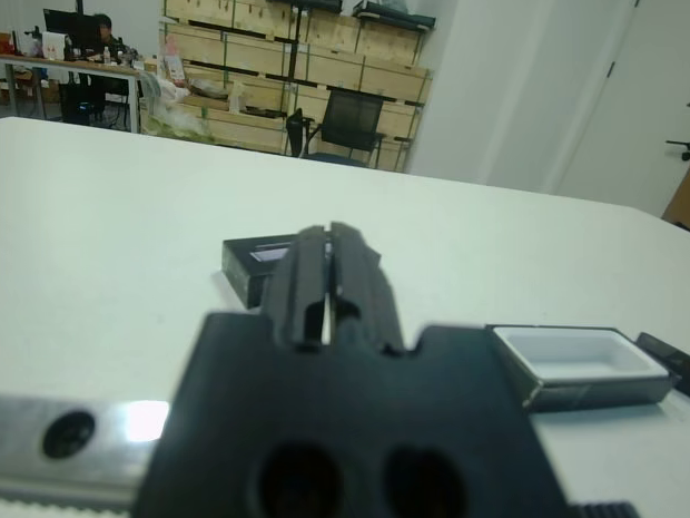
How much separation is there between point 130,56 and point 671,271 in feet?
11.273

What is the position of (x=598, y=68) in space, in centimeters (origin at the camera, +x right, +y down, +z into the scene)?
(177.7, -133.8, 237.2)

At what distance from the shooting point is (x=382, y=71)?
245.7 cm

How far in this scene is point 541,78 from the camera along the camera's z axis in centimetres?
240.6

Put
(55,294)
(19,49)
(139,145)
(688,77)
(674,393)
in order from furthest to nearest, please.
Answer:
(19,49), (688,77), (139,145), (674,393), (55,294)

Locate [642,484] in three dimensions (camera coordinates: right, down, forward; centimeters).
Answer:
(13.9, 10.5, 15.5)

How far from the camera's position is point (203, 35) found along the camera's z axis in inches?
96.00

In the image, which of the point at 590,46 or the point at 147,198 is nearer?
the point at 147,198

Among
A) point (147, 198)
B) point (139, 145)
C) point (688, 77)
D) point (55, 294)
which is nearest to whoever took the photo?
point (55, 294)

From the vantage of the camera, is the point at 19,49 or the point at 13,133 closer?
the point at 13,133

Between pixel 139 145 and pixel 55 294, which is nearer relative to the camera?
pixel 55 294

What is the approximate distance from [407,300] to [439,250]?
4.93 inches

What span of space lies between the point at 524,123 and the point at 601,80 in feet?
1.856

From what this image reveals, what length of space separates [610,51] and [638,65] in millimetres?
288

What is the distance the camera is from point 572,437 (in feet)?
0.565

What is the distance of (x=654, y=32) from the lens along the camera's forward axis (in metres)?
2.028

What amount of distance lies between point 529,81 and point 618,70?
1.807ft

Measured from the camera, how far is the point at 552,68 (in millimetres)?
2382

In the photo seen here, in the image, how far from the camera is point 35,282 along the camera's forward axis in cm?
19.0

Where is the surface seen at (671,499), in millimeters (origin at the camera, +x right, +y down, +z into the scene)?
(151, 111, 149)

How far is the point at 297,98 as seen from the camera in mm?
2482

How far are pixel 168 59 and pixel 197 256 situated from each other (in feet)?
9.372

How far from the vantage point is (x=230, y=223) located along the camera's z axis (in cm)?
32.3
